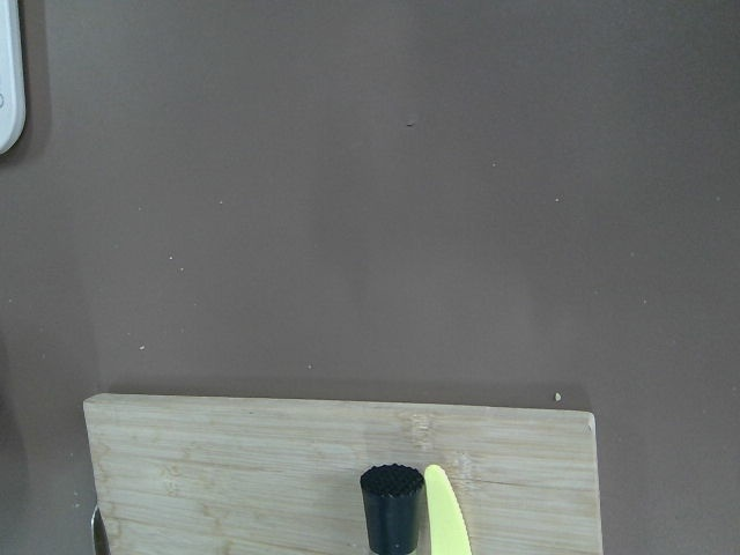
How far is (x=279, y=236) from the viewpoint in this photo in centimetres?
32.2

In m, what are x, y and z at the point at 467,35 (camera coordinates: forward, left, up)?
(0.268, -0.048, 0.121)

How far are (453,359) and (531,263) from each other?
66 mm

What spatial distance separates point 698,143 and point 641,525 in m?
0.182

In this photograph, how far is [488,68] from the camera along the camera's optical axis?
0.266 m

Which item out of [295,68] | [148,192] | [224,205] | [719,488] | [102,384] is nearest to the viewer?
[719,488]

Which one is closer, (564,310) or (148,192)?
(564,310)

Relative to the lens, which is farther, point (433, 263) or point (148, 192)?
point (148, 192)

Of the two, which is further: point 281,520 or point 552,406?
point 281,520

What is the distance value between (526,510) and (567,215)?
0.480ft

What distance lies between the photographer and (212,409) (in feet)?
1.092

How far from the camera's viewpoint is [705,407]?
245mm

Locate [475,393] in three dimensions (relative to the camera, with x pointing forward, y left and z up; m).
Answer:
(0.285, -0.056, -0.063)

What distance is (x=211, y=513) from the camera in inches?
13.42

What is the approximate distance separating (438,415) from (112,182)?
0.269 metres

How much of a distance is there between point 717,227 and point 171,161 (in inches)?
12.14

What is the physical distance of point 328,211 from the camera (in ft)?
1.010

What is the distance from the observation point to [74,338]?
39.8 centimetres

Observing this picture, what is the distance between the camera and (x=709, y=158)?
0.235 meters

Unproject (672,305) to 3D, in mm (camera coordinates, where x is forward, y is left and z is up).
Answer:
(246, -139, -14)

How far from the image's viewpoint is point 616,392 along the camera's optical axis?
0.849ft

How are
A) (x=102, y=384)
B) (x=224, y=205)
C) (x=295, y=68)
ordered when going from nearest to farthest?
(x=295, y=68) < (x=224, y=205) < (x=102, y=384)

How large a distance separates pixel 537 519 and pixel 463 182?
0.173 metres
